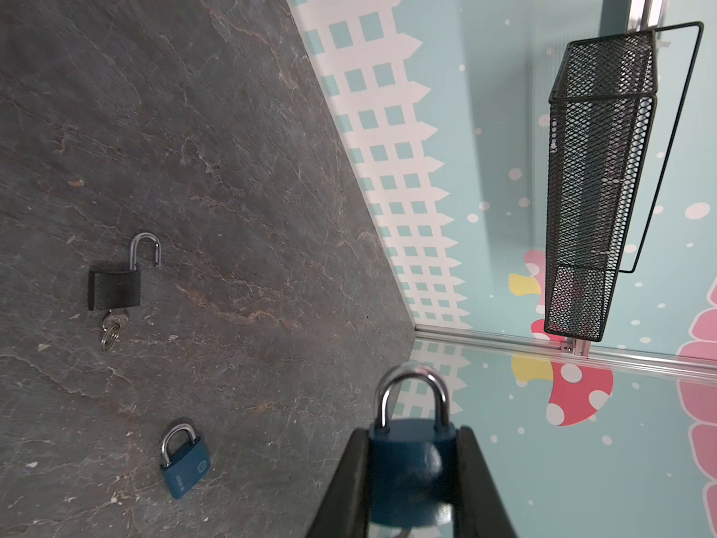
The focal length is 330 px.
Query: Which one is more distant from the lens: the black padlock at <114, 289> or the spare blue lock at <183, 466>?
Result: the spare blue lock
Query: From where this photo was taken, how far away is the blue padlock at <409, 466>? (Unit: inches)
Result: 3.4 inches
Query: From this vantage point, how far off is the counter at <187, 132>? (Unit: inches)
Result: 13.5 inches
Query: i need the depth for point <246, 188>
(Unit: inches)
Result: 16.0 inches
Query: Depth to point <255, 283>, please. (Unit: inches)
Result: 16.7 inches
